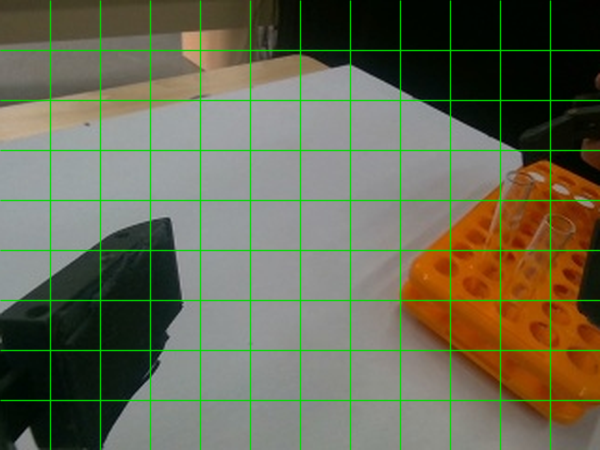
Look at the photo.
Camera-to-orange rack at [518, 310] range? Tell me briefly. Approximately 227 mm.
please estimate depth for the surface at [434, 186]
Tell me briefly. The depth is 408 mm.
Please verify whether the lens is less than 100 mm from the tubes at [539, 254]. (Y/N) N
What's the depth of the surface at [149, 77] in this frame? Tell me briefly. It's 2023 mm away.
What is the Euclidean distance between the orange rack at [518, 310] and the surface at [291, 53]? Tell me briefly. roughly 1452 mm
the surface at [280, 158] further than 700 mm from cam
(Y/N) N
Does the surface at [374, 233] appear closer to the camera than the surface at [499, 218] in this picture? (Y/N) N
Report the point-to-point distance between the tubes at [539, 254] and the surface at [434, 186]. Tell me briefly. Just about 217 mm.
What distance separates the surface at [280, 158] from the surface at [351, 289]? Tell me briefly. It comes to 172 mm.
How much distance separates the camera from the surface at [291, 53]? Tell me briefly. It's roughly 1500 mm from the lens.
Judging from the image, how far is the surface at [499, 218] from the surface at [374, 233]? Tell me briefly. My estimate is 123 mm.
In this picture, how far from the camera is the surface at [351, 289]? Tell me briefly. The depth is 292 mm.
